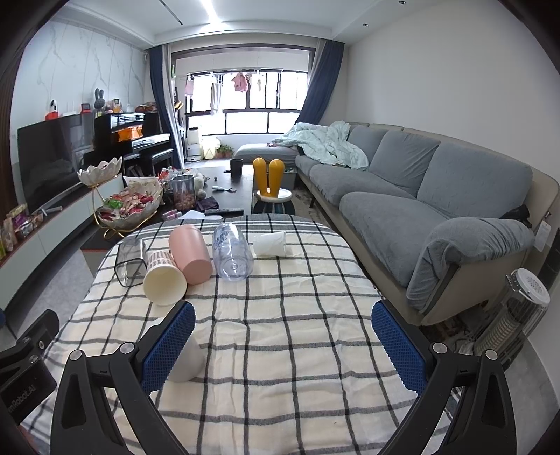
Question: How far is the spot at pixel (320, 312) from where the picture was taken (centimetres)?
Answer: Somewhere near 32.1 cm.

Question: How far would I have to move to get from the spot at pixel (212, 71) to the spot at pixel (320, 312) in a straight line (centimetres)?
Answer: About 453.9 cm apart.

Question: Please compare the spot at pixel (252, 124) and the spot at pixel (147, 305) and say which is nearer to the camera.
Answer: The spot at pixel (147, 305), it seems.

Question: distance camera the spot at pixel (243, 194)
(in centimetres)
Answer: I'd estimate 104.4 cm.

